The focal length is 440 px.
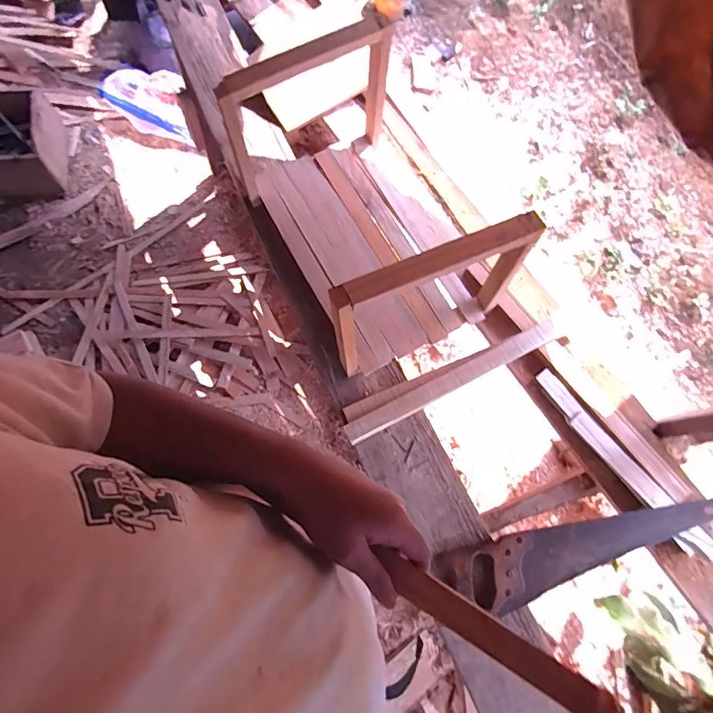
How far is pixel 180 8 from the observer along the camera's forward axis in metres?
1.108

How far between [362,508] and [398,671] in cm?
108.1

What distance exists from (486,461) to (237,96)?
1086 millimetres

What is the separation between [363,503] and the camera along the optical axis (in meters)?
0.391

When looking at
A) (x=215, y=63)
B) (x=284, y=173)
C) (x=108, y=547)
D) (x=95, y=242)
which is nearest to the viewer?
(x=108, y=547)

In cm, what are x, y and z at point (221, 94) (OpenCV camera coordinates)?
(-22.2, -43.0, 72.2)

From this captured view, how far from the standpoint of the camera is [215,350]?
5.065 ft

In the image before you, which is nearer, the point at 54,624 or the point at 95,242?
the point at 54,624

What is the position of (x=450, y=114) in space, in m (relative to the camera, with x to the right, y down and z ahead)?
(0.516, -1.326, 2.409)

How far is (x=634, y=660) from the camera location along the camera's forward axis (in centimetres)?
114.7

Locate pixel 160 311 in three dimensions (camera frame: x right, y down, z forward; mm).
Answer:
(-711, -163, 1596)

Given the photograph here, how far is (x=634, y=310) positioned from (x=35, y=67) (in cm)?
299.1

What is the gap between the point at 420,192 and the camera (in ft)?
3.357

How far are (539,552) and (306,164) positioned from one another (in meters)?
0.908

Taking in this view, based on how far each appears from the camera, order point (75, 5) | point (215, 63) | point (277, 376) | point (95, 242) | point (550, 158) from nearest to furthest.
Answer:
point (215, 63), point (277, 376), point (95, 242), point (75, 5), point (550, 158)

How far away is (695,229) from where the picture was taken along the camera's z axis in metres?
2.217

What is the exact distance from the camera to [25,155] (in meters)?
1.578

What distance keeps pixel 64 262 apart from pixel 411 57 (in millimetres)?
2044

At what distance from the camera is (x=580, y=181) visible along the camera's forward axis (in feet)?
7.554

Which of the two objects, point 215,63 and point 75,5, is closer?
point 215,63

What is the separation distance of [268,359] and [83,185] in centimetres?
110.9

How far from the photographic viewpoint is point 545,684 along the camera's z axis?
346 millimetres

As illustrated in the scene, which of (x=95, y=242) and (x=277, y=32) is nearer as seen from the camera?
(x=277, y=32)
